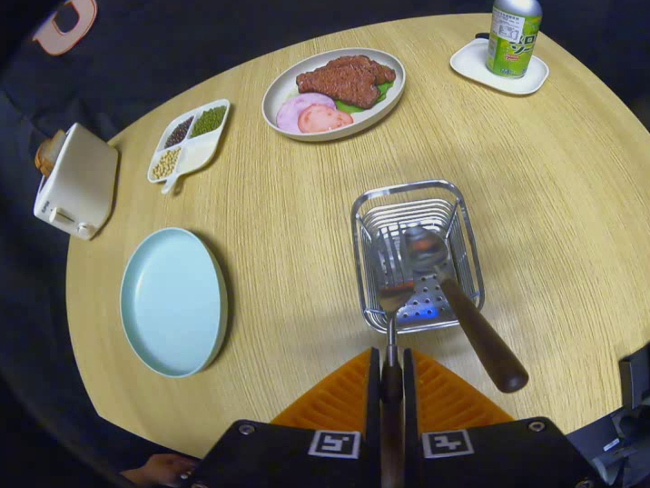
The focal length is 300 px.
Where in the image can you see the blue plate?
[172,300]

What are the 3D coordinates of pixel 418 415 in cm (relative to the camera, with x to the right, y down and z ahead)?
(2.7, 6.8, 8.2)

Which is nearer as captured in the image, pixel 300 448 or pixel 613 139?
pixel 300 448

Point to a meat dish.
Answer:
(334,94)

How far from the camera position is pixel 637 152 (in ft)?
0.659

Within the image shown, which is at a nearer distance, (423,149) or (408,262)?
(408,262)

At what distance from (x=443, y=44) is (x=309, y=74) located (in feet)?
0.782

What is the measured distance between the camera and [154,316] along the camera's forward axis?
358mm

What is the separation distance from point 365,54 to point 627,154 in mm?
419

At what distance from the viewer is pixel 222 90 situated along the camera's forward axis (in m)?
0.507

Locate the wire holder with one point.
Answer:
(417, 313)

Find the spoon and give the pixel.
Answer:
[459,304]

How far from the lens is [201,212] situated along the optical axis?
39.2 centimetres

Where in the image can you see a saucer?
[520,85]

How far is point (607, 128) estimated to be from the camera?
0.225m

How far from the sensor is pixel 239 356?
307 mm

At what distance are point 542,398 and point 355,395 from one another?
0.228 m

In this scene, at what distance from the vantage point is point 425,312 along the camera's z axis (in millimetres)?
238

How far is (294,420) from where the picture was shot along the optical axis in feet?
0.279

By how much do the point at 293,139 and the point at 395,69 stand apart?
0.185 meters

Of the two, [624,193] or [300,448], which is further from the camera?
[624,193]

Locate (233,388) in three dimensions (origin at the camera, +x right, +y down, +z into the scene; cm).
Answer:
(-11.6, 19.0, 29.9)
